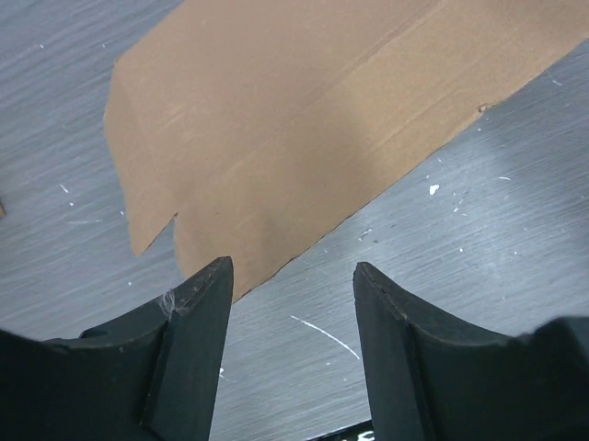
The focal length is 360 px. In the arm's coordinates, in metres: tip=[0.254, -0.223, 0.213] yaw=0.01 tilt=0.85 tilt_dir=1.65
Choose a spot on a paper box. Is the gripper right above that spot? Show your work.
Paper box: at (262, 117)
Spot straight below the gripper: (295, 253)
Error right in the picture ≈ -0.019 m
Error up in the picture ≈ 0.072 m
Picture right, in the arm's axes = (cos(yaw), sin(yaw)) = (cos(0.01), sin(0.01)) = (1.000, 0.010)
Picture up, in the arm's axes = (-sin(yaw), cos(yaw)) = (-0.010, 1.000)
Move = error right × picture right + error up × picture up = -0.019 × (1.000, 0.010) + 0.072 × (-0.010, 1.000) = (-0.020, 0.072) m
Goal = tip + move = (0.254, -0.223) + (-0.020, 0.072) = (0.234, -0.151) m
Length of the move = √((-0.020)² + 0.072²) = 0.075 m
Lined up (within 0.02 m)? 0.075 ≥ 0.02, so no
